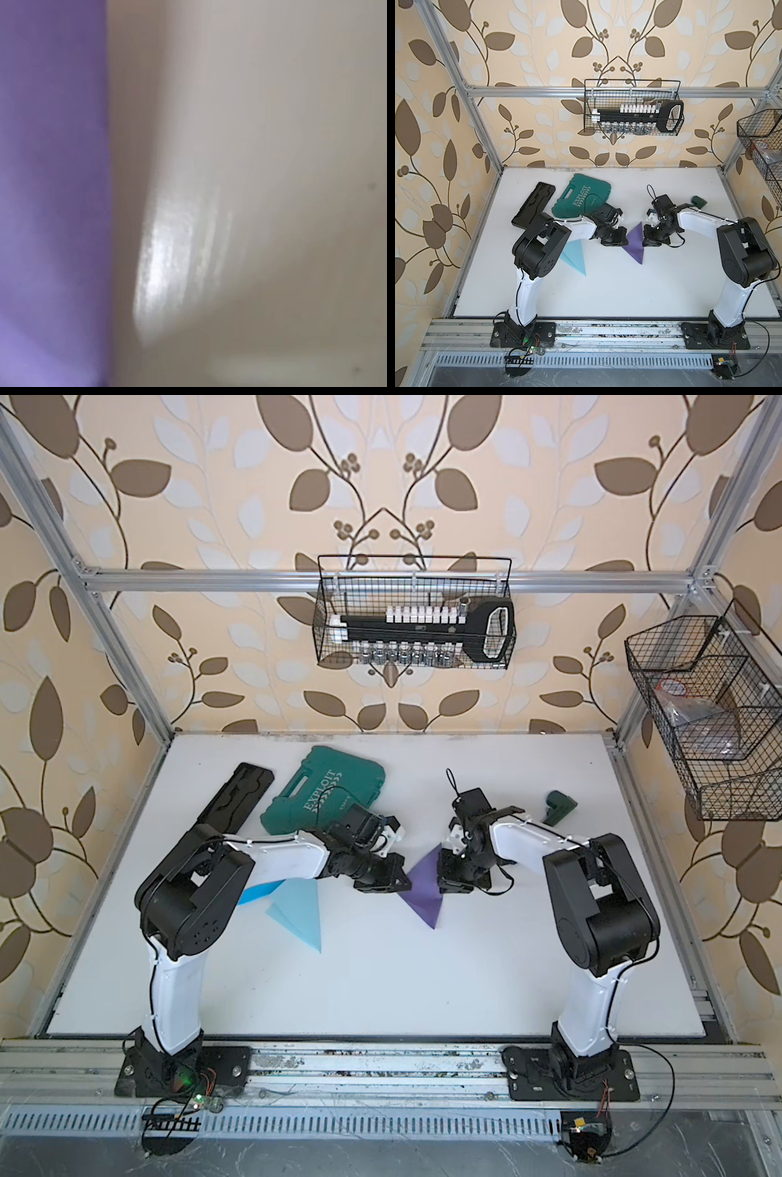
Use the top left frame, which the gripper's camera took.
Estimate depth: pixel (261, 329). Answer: roughly 3.2 inches
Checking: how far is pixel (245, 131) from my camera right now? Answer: roughly 2.7 inches
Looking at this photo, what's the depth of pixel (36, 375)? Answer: roughly 3.7 inches
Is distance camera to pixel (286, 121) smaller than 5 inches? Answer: yes
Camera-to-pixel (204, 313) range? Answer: roughly 3.3 inches
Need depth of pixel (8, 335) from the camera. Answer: roughly 3.6 inches
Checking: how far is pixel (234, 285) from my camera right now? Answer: roughly 3.1 inches
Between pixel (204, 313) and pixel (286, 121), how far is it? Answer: roughly 1.6 inches
